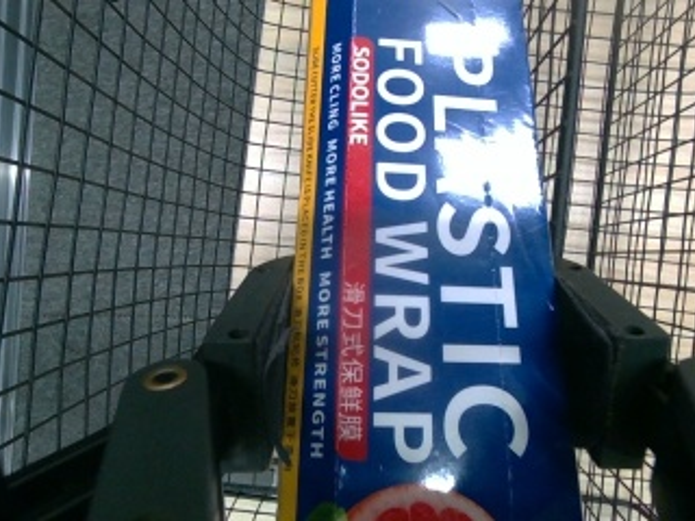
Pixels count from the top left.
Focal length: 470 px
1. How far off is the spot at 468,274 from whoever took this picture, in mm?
The camera is separated from the spot at 468,274 by 79 mm.
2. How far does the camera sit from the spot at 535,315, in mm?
In this image, the depth of the spot at 535,315 is roughly 78 mm.
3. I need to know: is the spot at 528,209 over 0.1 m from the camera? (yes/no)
No
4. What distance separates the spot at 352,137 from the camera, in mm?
The camera is separated from the spot at 352,137 by 88 mm.
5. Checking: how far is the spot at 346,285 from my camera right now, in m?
In camera coordinates, the spot at 346,285 has a depth of 0.078 m.
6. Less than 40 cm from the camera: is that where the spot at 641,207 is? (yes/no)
Yes
